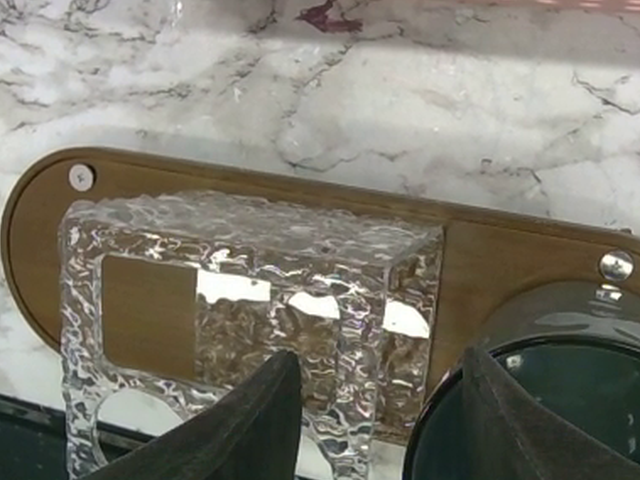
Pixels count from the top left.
Prompt: Does the grey cup at (x=613, y=386) lie beyond 140 millimetres of the camera?
Response: Yes.

Prompt: Which of the spot at (x=556, y=237) and the spot at (x=328, y=68) is at the front, depth-wise? Tell me briefly.
Response: That would be the spot at (x=556, y=237).

Prompt: what is distance of the tray at (x=520, y=266) to the camera
Tell me briefly.
Response: It's 237 millimetres away.

Prompt: How far are the tray at (x=520, y=266) and the grey cup at (x=613, y=386) from each other? Tell me briefly.
Response: Approximately 54 millimetres.

Prompt: What's the 3D distance the spot at (x=86, y=97) to the spot at (x=34, y=354)? Tell me briefly.
Response: It comes to 137 millimetres.

Prompt: What is the depth value of the spot at (x=86, y=97)? Tell me briefly.
Response: Depth: 326 millimetres.

